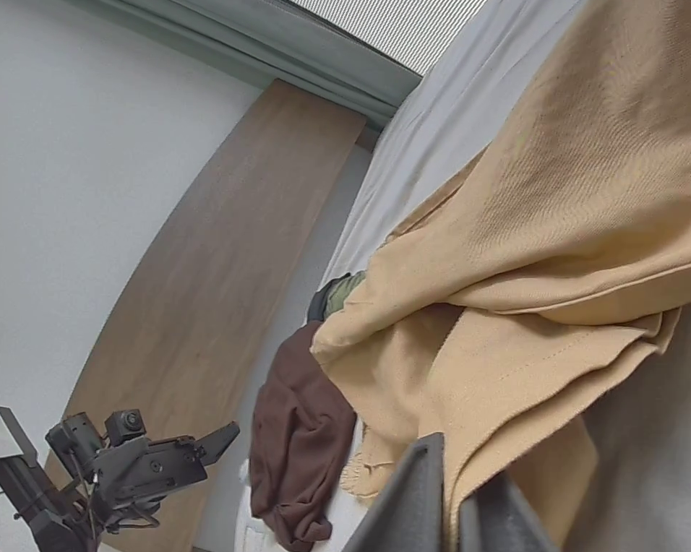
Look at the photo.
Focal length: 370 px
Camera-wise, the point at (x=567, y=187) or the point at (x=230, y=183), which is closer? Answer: The point at (x=567, y=187)
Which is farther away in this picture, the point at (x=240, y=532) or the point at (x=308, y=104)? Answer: The point at (x=308, y=104)
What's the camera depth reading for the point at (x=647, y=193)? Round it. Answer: 0.11 meters
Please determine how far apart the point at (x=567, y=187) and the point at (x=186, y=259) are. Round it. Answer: 1.04 meters
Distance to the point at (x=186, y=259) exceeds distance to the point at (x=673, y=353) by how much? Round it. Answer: 0.93 meters
